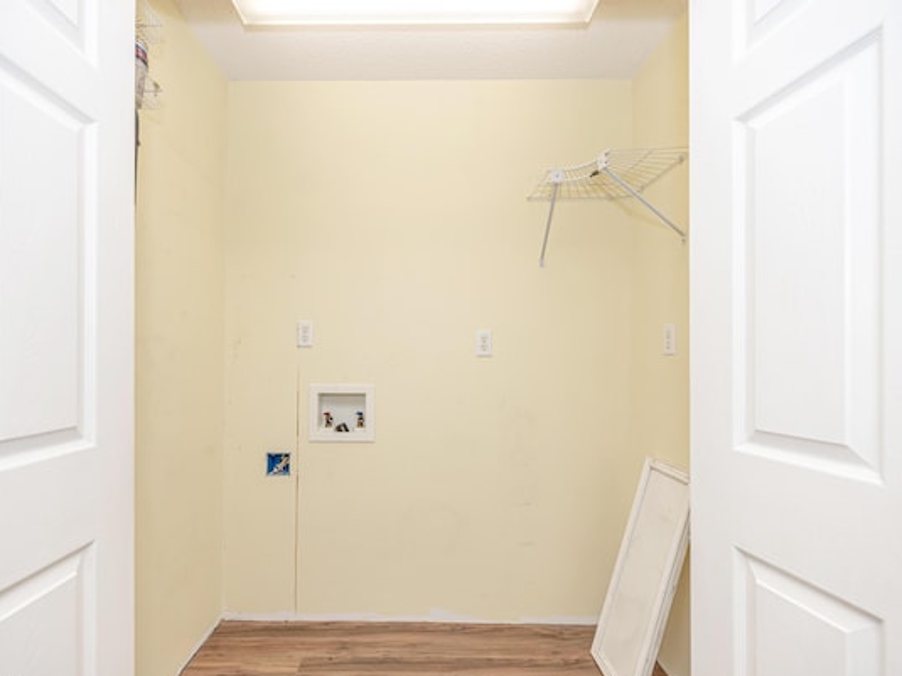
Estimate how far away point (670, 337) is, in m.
2.061
